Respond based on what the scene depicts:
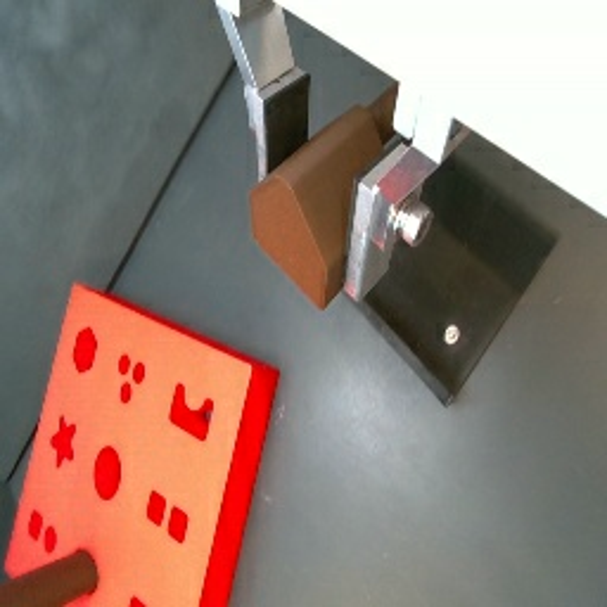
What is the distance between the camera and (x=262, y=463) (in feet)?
1.085

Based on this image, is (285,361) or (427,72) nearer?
(427,72)

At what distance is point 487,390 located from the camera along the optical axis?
267 mm

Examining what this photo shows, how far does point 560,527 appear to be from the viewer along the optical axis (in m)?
0.240

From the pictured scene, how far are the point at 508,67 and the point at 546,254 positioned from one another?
215 millimetres

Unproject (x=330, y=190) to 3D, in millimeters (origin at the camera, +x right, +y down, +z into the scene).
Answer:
(12, -30, 130)

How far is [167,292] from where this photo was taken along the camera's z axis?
0.398m

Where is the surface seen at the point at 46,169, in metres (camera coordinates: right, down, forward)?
(-0.258, -0.106, 0.378)

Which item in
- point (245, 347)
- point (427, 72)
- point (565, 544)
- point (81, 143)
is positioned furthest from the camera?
point (81, 143)

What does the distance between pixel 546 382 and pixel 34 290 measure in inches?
19.31

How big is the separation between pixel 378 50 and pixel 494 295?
227 mm

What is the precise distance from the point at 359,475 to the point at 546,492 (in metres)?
0.128

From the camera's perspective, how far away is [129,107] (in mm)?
381

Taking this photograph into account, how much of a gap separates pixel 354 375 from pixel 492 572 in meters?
0.139

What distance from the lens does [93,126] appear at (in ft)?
1.240

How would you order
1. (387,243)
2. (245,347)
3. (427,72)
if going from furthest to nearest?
(245,347)
(387,243)
(427,72)

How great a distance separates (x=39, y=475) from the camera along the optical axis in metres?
0.372

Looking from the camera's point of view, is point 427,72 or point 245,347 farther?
point 245,347

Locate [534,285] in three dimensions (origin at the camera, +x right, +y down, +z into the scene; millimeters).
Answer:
(170, -11, 263)

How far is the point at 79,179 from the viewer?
0.388m

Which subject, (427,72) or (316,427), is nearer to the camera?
(427,72)

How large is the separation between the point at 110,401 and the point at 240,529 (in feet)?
0.492

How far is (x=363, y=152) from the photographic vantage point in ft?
0.451
